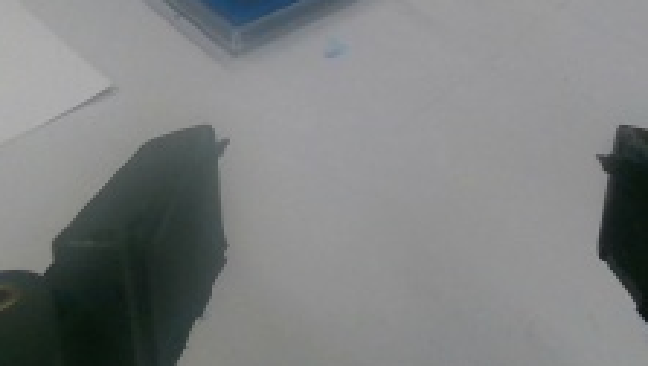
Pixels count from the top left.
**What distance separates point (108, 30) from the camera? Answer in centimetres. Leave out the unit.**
25.2

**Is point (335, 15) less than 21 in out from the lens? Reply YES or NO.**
YES.

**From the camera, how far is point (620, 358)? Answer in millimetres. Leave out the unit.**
182

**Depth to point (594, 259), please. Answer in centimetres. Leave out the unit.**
20.4

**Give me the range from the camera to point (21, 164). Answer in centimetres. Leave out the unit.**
20.5

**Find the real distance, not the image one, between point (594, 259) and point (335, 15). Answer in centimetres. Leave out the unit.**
14.8

